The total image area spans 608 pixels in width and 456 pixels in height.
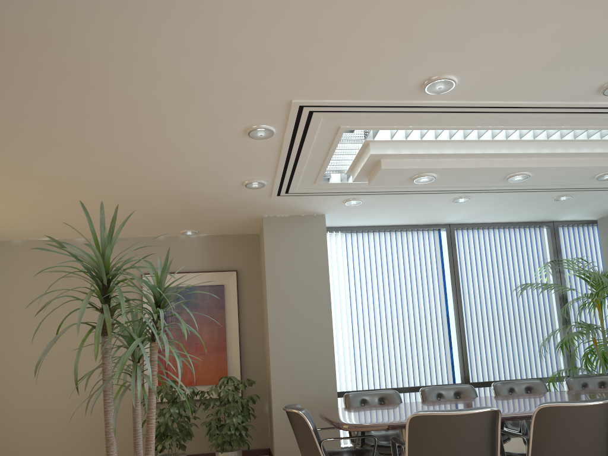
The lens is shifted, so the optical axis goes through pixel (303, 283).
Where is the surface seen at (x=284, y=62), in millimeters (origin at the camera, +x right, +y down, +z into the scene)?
(-118, -1350, 3189)

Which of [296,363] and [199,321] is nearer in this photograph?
[296,363]

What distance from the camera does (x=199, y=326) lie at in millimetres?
7114

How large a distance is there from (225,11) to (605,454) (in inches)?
145

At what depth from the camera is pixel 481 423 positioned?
11.4 ft

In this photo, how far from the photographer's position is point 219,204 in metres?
5.97

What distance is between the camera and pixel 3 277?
22.7ft

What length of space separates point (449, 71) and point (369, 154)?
119 centimetres

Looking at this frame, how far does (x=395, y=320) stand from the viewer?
735 centimetres

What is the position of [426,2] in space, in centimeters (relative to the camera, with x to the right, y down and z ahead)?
(63, -146, 272)

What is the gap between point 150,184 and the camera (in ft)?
17.0

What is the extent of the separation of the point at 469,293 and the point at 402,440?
361 cm

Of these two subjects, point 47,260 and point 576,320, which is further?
point 576,320

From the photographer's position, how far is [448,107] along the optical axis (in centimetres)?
390

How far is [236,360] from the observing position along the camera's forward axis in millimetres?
7108

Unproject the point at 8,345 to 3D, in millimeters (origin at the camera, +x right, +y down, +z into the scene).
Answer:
(-3845, 800, 6802)

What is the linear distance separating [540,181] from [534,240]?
2.83m

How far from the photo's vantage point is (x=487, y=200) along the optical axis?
6454 millimetres

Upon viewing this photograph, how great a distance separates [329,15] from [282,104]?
1000mm

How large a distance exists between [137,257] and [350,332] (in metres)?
3.11

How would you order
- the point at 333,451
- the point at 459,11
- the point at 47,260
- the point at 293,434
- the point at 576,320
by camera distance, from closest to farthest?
1. the point at 459,11
2. the point at 333,451
3. the point at 293,434
4. the point at 47,260
5. the point at 576,320

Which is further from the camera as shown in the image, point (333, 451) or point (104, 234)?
point (333, 451)

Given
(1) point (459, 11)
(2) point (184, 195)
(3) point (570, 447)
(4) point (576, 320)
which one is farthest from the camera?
(4) point (576, 320)
